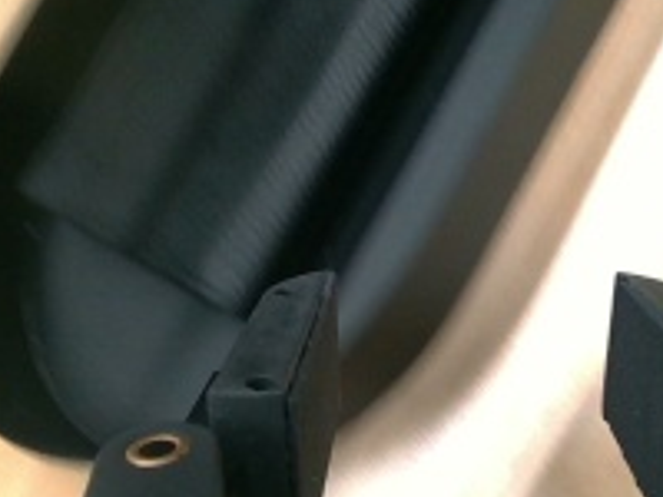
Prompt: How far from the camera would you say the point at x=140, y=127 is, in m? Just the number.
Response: 0.197

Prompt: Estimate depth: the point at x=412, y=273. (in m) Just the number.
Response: 0.133

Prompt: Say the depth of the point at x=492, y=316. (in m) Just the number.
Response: 0.150

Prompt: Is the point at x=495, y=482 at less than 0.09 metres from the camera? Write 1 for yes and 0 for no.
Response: 0

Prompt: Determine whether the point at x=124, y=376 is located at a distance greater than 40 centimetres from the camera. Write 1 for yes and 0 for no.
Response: 0

